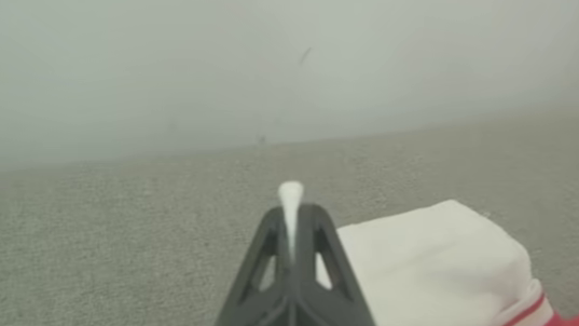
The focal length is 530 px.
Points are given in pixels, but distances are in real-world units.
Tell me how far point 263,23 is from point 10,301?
31.2cm

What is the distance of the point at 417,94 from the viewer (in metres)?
0.56

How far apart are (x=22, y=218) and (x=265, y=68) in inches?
10.51

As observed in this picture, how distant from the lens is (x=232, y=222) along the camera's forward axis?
0.29 metres

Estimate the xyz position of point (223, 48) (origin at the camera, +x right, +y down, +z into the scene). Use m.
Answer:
(-0.056, -0.096, 0.451)

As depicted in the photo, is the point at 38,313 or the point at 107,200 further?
the point at 107,200

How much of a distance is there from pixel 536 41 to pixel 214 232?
468 millimetres

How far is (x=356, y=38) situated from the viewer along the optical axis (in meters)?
0.50

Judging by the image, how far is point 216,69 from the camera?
46.0cm

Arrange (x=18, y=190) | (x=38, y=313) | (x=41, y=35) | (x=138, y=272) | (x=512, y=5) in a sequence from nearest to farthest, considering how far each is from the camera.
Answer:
(x=38, y=313), (x=138, y=272), (x=18, y=190), (x=41, y=35), (x=512, y=5)

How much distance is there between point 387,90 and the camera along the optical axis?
54.5cm

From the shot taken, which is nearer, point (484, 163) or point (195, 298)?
point (195, 298)

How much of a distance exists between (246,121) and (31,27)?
0.19 m

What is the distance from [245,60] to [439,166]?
7.44 inches

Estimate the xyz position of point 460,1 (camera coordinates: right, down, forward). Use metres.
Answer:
(0.165, -0.155, 0.521)

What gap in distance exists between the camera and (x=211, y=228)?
0.28m

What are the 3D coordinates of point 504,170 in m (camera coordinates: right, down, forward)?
(0.166, 0.006, 0.408)

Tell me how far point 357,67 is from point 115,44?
0.735 ft

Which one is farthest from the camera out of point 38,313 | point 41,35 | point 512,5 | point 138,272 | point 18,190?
point 512,5

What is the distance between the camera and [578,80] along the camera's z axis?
0.65 metres

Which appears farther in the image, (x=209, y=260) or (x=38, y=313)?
(x=209, y=260)

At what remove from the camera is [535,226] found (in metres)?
0.35

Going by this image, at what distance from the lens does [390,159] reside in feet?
1.32
